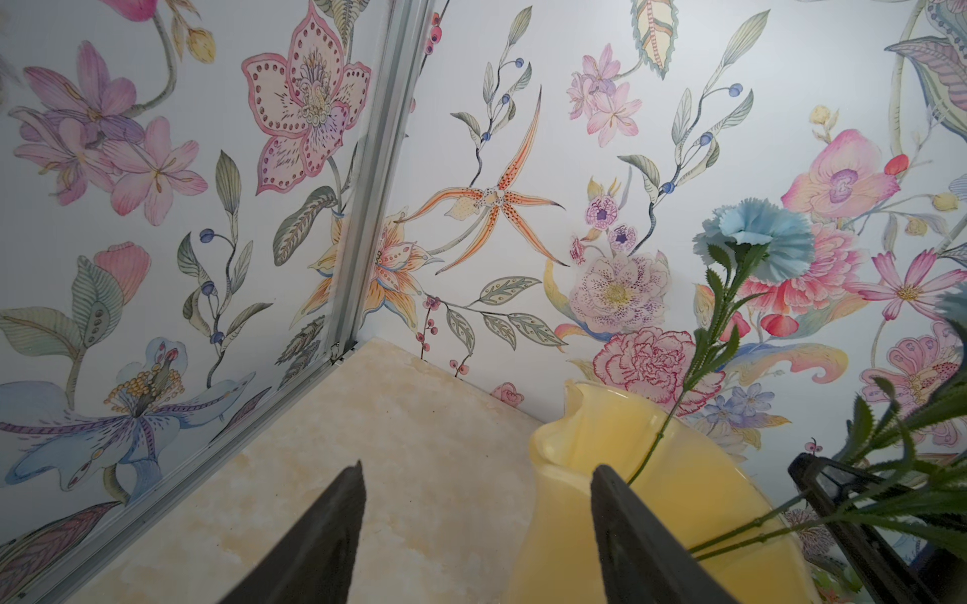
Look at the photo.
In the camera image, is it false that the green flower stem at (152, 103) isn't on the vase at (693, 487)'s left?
yes
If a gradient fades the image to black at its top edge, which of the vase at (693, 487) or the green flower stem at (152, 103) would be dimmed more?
the green flower stem
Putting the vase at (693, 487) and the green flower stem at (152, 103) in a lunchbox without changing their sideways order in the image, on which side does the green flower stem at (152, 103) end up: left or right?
left
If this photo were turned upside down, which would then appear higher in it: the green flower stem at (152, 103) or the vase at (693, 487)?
the vase
